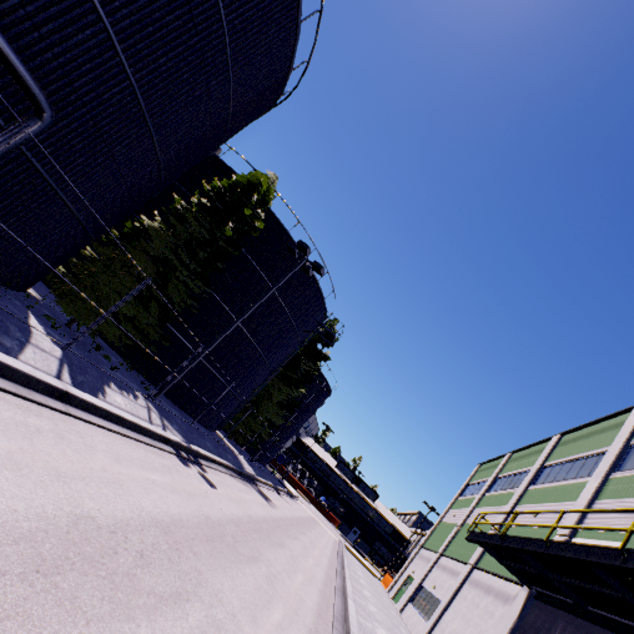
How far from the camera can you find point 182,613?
4.72 meters

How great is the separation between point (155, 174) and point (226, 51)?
4403 mm

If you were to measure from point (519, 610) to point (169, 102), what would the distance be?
21131 millimetres

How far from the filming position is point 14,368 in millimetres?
6528

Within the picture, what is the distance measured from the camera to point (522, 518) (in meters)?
20.9

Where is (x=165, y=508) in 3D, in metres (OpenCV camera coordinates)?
(-2.88, 3.67, 7.44)

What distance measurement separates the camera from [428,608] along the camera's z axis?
932 inches

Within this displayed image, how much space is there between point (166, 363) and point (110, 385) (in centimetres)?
991

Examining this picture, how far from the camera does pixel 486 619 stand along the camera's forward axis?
1645 cm

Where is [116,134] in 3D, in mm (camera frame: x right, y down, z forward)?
(-5370, -4854, 11240)

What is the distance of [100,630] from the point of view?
11.2 ft

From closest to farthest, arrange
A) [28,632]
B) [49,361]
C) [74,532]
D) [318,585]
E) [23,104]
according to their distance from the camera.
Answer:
[28,632]
[74,532]
[23,104]
[49,361]
[318,585]

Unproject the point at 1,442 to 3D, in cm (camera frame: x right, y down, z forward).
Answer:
(-382, 154, 484)

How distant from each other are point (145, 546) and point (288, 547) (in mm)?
10842

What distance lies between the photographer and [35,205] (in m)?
10.8

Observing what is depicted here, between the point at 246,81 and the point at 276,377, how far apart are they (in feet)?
97.1

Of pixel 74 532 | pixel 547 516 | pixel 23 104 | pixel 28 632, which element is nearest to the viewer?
pixel 28 632

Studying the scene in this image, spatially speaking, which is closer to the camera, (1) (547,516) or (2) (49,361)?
(2) (49,361)

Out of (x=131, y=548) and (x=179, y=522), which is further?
(x=179, y=522)

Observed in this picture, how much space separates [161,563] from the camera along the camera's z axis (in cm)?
541

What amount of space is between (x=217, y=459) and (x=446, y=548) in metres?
21.7

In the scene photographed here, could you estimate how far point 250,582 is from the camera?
7.70 meters
